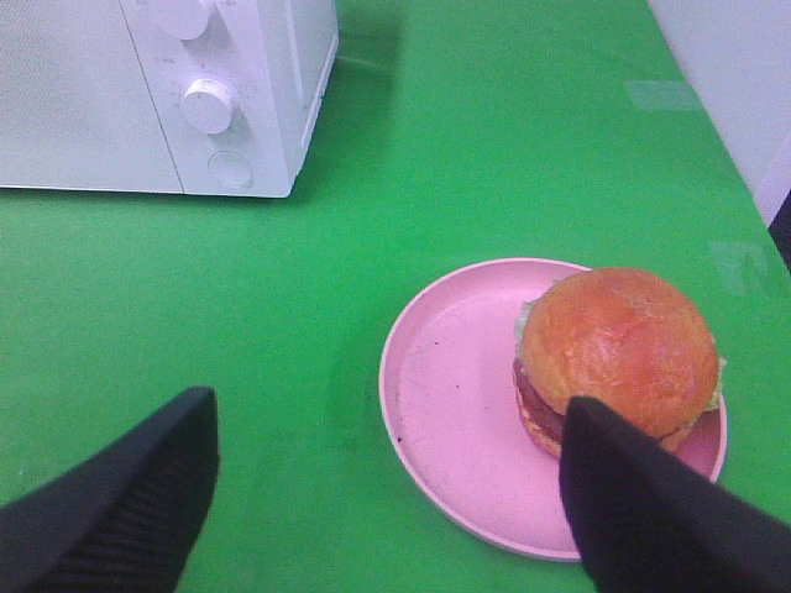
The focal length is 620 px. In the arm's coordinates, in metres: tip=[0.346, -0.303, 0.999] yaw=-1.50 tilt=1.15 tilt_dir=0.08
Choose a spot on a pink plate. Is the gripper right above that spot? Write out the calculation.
Pink plate: pixel (457, 383)
Where the gripper would land: below the picture
Gap right in the picture ≈ 0.042 m
Gap up in the picture ≈ 0.169 m
Picture right, in the arm's axes = (cos(yaw), sin(yaw)) = (cos(-1.50), sin(-1.50)) = (0.071, -0.997)
Picture up, in the arm's axes = (-sin(yaw), cos(yaw)) = (0.997, 0.071)
Move = gap right × picture right + gap up × picture up = 0.042 × (0.071, -0.997) + 0.169 × (0.997, 0.071) = (0.171, -0.030) m
Target = tip + move = (0.346, -0.303) + (0.171, -0.030) = (0.517, -0.333) m
Length of the move = √(0.171² + (-0.030)²) = 0.174 m
Lined up (within 0.02 m)? 0.174 ≥ 0.02, so no
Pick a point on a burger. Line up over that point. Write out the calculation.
Burger: pixel (617, 352)
Where the gripper would land: below the picture
Gap right in the picture ≈ 0.104 m
Gap up in the picture ≈ 0.113 m
Picture right, in the arm's axes = (cos(yaw), sin(yaw)) = (cos(-1.50), sin(-1.50)) = (0.071, -0.997)
Picture up, in the arm's axes = (-sin(yaw), cos(yaw)) = (0.997, 0.071)
Move = gap right × picture right + gap up × picture up = 0.104 × (0.071, -0.997) + 0.113 × (0.997, 0.071) = (0.120, -0.096) m
Target = tip + move = (0.346, -0.303) + (0.120, -0.096) = (0.466, -0.399) m
Length of the move = √(0.120² + (-0.096)²) = 0.154 m
Lined up before the move (within 0.02 m)? 0.154 ≥ 0.02, so no
